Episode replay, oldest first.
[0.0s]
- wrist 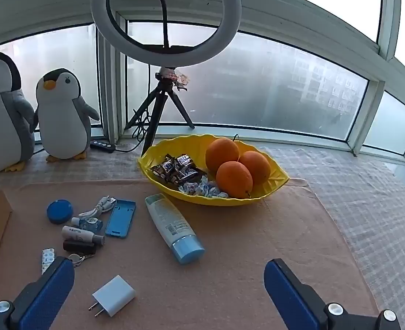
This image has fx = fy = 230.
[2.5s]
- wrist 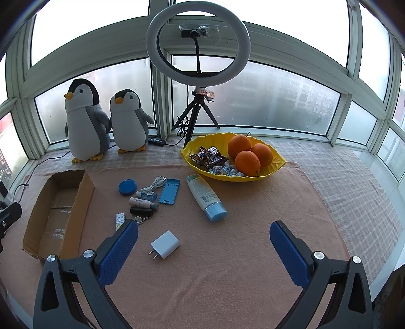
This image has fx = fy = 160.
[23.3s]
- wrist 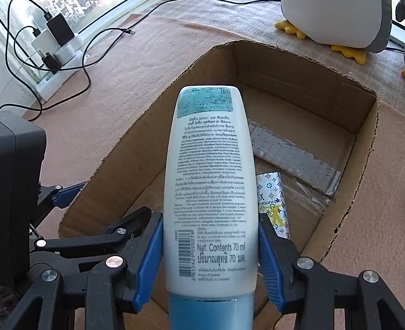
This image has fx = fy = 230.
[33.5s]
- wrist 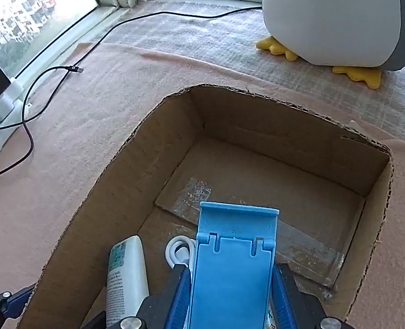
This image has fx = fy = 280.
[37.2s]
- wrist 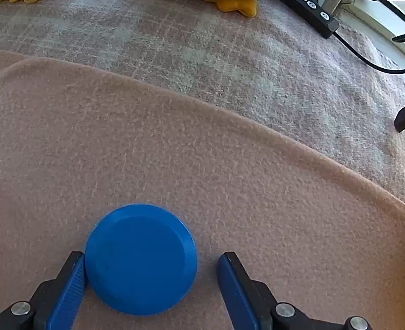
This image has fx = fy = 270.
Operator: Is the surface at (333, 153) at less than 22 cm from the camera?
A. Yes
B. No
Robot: A. Yes
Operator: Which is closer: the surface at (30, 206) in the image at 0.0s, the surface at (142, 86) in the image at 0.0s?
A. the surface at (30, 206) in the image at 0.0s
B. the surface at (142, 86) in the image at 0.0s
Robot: A. the surface at (30, 206) in the image at 0.0s
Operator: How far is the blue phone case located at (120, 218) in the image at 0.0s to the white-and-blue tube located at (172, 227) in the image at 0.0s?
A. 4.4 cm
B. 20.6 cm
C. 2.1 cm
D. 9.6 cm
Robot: D. 9.6 cm
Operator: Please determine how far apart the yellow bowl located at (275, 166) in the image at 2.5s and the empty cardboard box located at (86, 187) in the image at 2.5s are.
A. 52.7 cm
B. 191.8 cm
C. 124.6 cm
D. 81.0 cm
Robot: A. 52.7 cm
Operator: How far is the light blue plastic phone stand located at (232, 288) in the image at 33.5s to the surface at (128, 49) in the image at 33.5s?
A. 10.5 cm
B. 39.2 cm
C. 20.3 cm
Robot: B. 39.2 cm
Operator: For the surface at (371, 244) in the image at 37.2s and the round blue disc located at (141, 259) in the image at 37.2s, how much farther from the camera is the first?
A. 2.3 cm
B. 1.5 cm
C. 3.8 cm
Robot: C. 3.8 cm
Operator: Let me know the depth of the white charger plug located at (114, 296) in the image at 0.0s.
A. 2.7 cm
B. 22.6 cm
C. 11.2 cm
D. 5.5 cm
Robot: B. 22.6 cm
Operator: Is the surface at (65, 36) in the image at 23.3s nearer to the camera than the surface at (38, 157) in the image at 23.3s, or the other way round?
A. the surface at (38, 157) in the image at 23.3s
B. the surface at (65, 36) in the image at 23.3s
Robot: A. the surface at (38, 157) in the image at 23.3s
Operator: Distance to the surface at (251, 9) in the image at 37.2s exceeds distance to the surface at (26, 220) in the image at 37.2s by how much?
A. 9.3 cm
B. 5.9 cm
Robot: B. 5.9 cm
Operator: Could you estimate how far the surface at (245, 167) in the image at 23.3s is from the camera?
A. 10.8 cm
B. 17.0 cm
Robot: A. 10.8 cm
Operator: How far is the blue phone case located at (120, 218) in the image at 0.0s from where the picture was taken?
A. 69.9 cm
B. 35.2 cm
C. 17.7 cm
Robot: B. 35.2 cm
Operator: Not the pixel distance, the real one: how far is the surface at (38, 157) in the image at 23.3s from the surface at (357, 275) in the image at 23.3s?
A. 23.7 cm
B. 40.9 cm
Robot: A. 23.7 cm
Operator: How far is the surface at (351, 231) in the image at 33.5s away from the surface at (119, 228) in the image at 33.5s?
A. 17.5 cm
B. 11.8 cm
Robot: A. 17.5 cm
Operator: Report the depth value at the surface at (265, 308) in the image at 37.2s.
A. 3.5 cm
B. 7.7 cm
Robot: B. 7.7 cm
